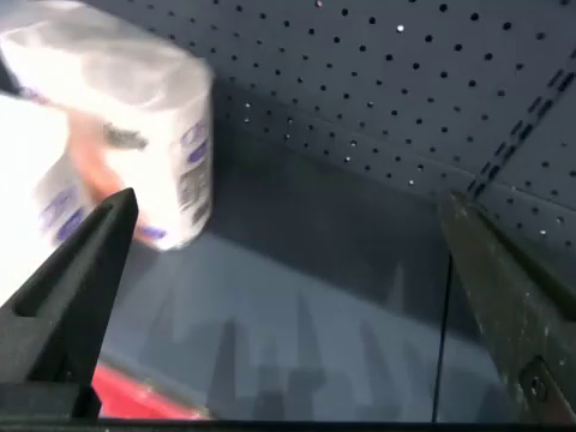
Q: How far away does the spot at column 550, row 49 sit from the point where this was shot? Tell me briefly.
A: 30.9 cm or so.
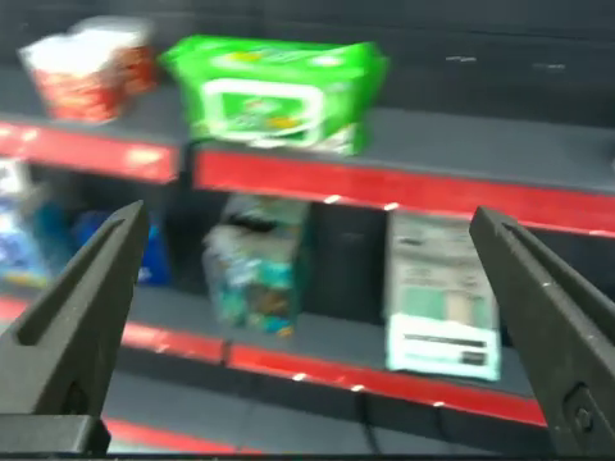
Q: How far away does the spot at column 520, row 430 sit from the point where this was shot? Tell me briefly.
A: 98.7 cm or so.
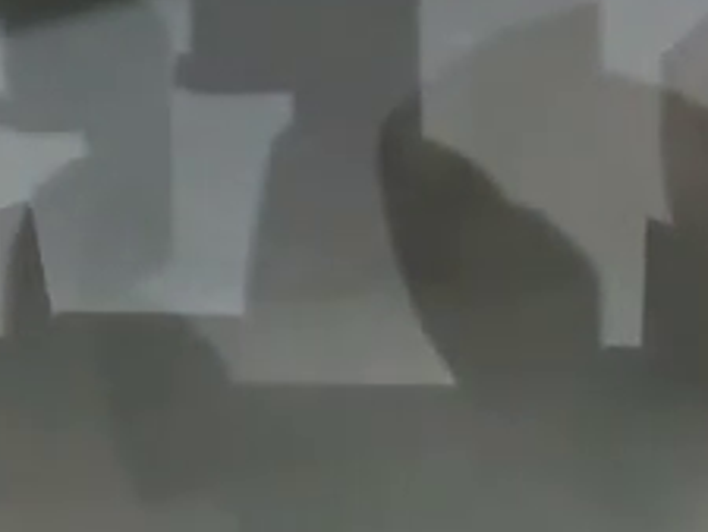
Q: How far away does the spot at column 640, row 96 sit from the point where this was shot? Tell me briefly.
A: 16.6 cm or so.
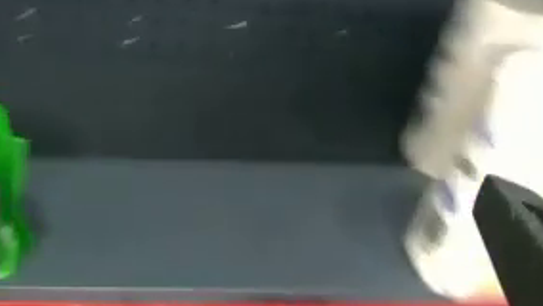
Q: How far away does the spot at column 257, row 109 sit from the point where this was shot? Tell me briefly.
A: 56.7 cm or so.
